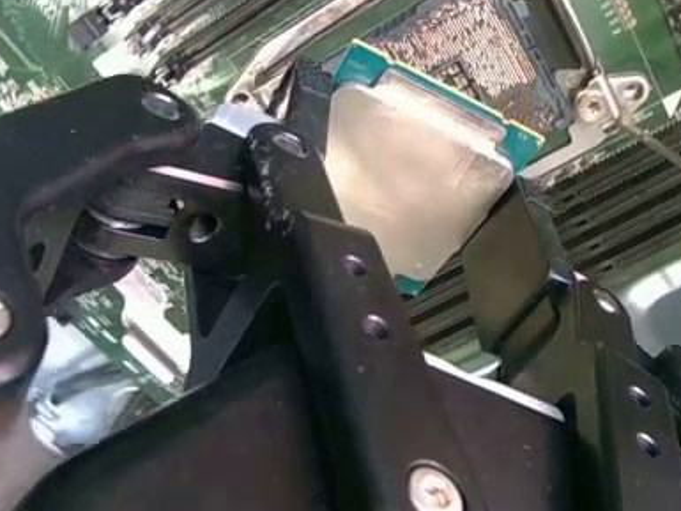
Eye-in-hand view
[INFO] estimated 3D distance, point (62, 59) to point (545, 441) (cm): 16.0
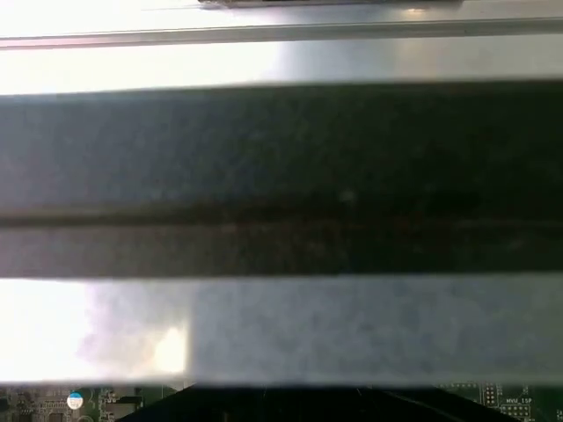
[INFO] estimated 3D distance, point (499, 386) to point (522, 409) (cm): 1.4
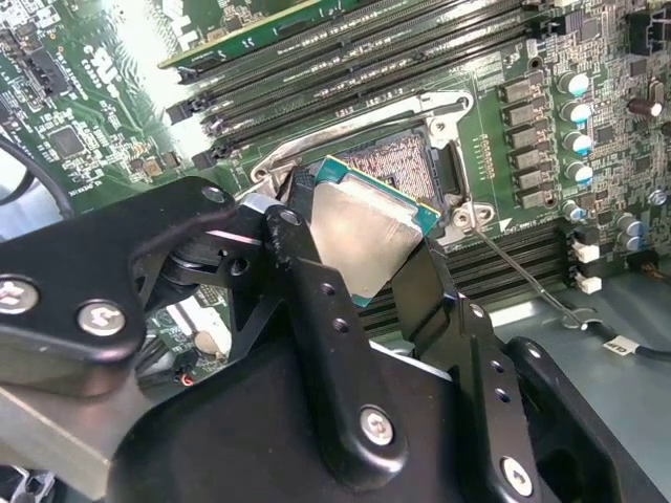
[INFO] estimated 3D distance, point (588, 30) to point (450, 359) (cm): 15.0
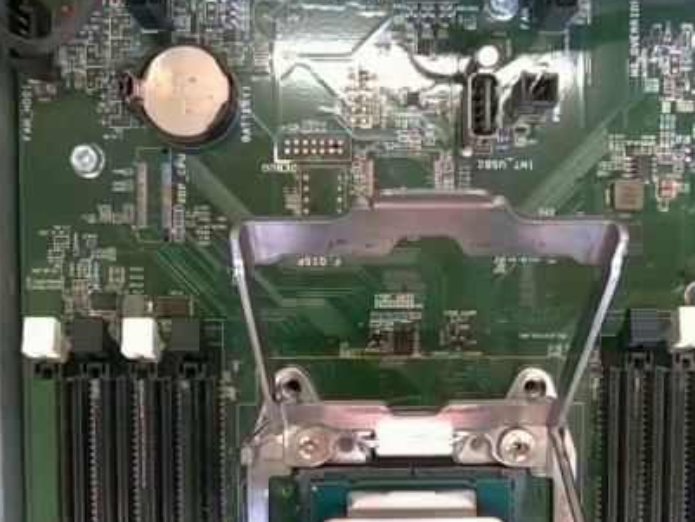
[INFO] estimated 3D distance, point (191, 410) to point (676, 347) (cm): 10.7
